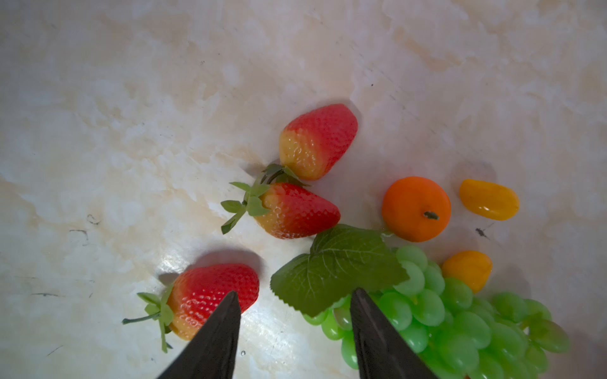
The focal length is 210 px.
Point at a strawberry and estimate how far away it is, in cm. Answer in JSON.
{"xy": [317, 137], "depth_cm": 13.2}
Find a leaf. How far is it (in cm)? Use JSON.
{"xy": [351, 261], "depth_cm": 11.0}
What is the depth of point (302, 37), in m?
0.161
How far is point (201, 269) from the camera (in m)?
0.143
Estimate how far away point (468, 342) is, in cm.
12.1
